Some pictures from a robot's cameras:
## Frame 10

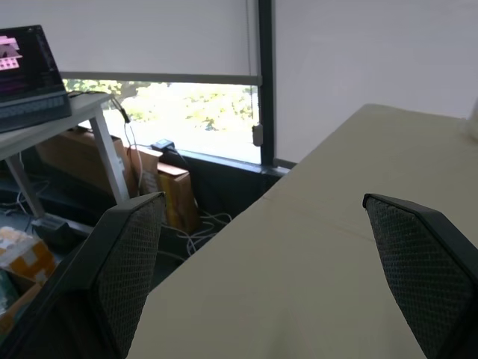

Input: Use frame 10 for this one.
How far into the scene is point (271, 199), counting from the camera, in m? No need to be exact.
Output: 0.37
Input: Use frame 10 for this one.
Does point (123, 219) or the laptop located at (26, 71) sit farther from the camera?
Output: laptop located at (26, 71)
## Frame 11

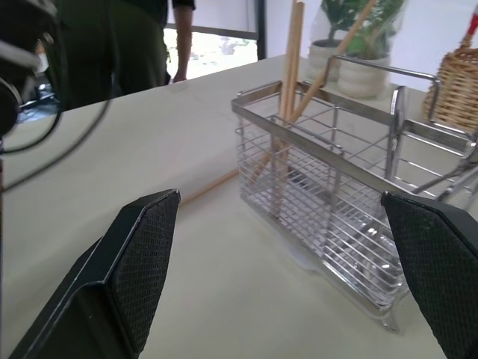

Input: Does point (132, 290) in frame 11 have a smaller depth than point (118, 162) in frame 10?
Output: Yes.
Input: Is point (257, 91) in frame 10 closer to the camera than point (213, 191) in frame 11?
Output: No.
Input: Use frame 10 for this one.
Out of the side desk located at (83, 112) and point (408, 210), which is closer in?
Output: point (408, 210)
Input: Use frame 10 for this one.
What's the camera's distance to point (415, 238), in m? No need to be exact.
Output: 0.08
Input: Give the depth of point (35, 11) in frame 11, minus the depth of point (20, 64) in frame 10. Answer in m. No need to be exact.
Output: -0.60
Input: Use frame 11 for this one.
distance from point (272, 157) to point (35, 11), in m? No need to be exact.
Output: 0.23
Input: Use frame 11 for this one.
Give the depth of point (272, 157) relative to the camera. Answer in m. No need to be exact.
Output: 0.28
